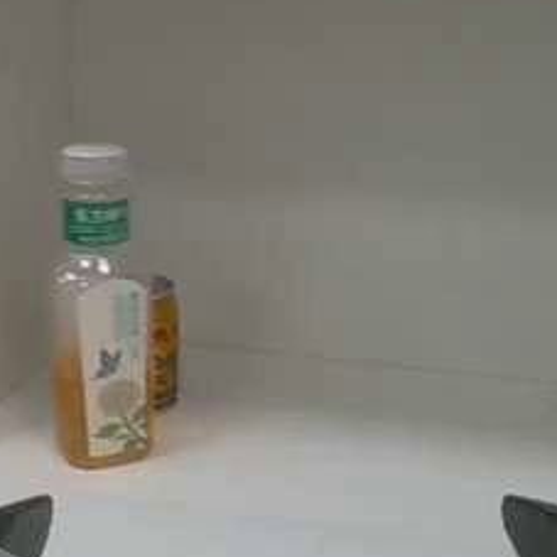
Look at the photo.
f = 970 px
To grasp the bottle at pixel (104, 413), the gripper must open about 5.8 centimeters.
